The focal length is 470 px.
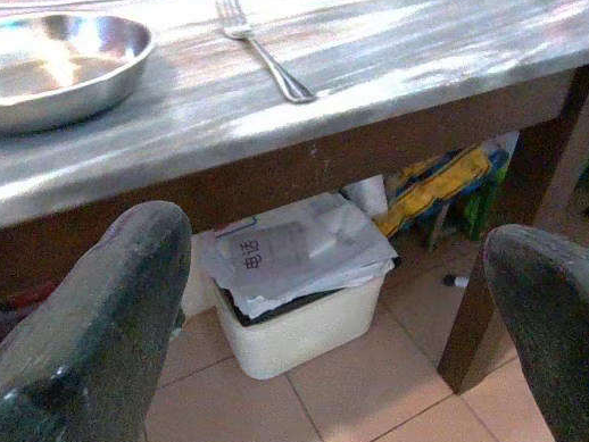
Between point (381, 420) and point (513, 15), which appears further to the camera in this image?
point (381, 420)

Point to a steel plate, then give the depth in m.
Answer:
[33, 61], 0.350 m

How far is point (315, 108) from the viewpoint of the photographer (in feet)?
1.055

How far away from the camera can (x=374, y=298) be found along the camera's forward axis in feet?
2.998

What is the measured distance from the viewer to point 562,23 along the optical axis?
45.8 centimetres

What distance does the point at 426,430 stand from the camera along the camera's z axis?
2.825 ft

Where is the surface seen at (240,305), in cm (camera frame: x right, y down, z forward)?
(-9.0, 14.1, 77.9)

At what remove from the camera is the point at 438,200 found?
0.978 metres

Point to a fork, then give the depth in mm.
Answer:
(284,80), 352 mm

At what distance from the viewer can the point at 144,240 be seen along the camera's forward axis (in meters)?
0.080

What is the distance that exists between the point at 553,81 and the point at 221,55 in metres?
0.311

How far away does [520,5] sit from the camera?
50.7 centimetres

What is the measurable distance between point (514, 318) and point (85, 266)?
7.8 cm

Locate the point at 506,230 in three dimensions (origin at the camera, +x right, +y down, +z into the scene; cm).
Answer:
(4.5, 0.2, 9.6)

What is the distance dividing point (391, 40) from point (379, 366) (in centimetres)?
71.3

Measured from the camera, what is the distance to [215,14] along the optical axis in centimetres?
48.0

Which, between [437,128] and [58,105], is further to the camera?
[437,128]

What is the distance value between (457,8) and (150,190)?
0.407 meters

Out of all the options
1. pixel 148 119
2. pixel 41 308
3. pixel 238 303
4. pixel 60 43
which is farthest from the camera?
pixel 238 303
